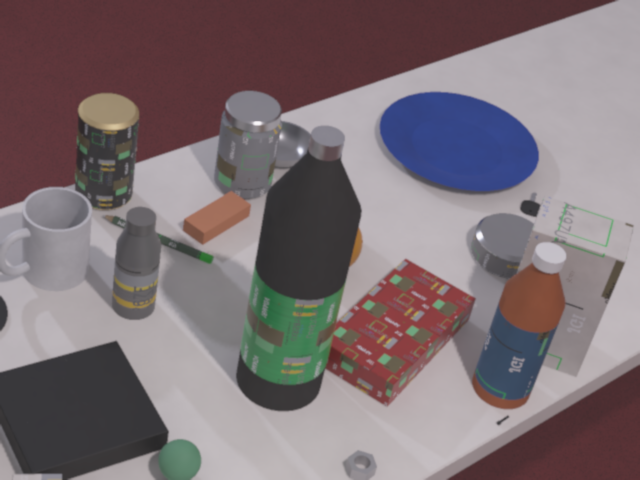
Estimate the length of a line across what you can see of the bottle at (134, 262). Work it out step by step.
True span: about 4.4 cm
Endpoints: (115, 261), (159, 265)
Span in the image = sqrt((159 - 115)^2 + (265 - 261)^2) = 44 px
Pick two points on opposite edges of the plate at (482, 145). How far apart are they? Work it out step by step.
True span: about 20.9 cm
Endpoints: (380, 123), (538, 158)
Span in the image = sqrt((538 - 380)^2 + (158 - 123)^2) = 162 px
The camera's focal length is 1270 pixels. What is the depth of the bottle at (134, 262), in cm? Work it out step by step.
Depth = focal length * true span / span in the image = 1270 * 4.4 / 44 = 127.0 cm
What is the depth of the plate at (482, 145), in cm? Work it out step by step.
Depth = focal length * true span / span in the image = 1270 * 20.9 / 162 = 163.8 cm
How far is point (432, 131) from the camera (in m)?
1.672
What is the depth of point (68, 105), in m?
2.597
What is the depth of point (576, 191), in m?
1.630
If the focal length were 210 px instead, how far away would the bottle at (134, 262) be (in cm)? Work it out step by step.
Depth = focal length * true span / span in the image = 210 * 4.4 / 44 = 21.0 cm
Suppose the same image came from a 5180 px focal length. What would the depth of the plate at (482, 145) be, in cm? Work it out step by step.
Depth = focal length * true span / span in the image = 5180 * 20.9 / 162 = 668.3 cm
